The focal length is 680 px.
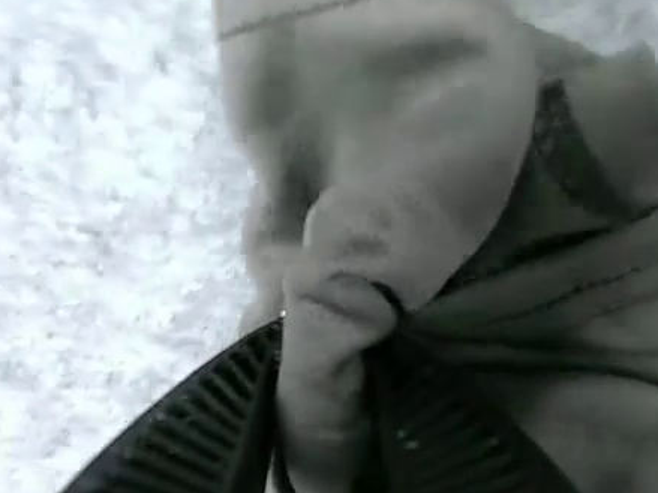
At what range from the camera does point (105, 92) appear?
0.381 ft

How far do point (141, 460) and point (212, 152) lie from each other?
0.053 m

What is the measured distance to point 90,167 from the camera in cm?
12.2

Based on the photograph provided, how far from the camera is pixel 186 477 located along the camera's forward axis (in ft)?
0.293

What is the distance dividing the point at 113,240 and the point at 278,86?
0.046 metres

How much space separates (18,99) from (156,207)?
0.095 feet

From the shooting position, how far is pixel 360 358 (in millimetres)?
111

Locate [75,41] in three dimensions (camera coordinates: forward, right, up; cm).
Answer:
(11.2, -4.2, 3.4)

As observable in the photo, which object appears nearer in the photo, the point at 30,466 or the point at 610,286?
the point at 610,286

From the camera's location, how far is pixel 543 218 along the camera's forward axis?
11.9cm

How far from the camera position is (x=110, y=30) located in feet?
0.365

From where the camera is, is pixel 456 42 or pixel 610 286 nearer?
pixel 456 42

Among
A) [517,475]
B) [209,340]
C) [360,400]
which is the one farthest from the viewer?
[209,340]

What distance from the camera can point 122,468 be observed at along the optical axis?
0.090 meters

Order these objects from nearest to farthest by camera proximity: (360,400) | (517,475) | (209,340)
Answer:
1. (517,475)
2. (360,400)
3. (209,340)

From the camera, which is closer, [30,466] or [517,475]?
[517,475]

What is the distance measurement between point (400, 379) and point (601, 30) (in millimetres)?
65

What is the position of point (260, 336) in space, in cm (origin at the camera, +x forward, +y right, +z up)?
(12.0, -1.2, -1.6)

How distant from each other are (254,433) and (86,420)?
0.062 m

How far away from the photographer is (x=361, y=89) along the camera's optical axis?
0.104 m

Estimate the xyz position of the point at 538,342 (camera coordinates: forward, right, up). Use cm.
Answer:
(12.6, 3.9, -1.8)

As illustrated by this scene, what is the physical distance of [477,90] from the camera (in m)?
0.102

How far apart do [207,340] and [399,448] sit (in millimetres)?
56
